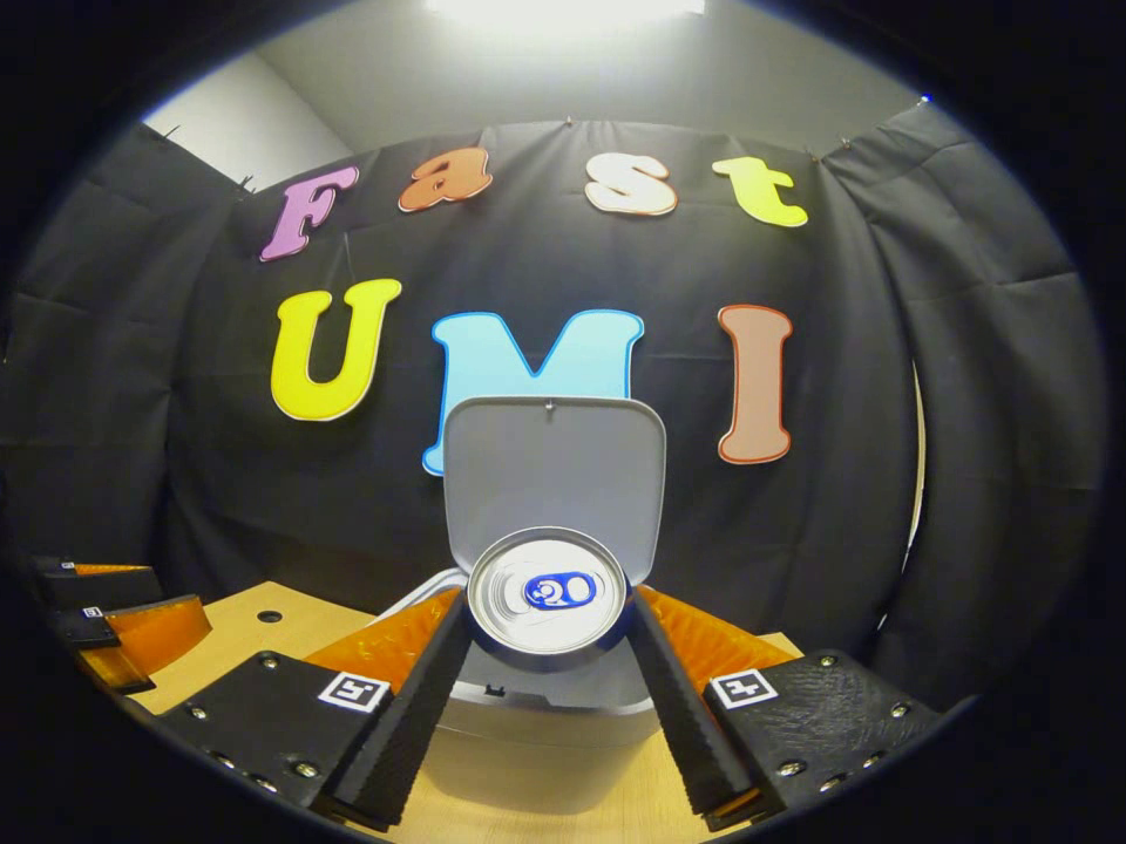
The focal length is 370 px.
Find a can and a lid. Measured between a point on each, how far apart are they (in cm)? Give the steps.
Can: at (545, 590), depth ≈ 12.6 cm
Lid: at (556, 461), depth ≈ 30.4 cm
Difference across the image ≈ 4.0 cm
Depth difference = 30.4 − 12.6 = 17.8 cm
Distance = √(difference across the image² + depth difference²) = √(4.0² + 17.8²) = 18.2 cm
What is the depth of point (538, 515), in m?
0.315
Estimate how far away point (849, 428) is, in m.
0.518
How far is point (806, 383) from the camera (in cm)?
54.6
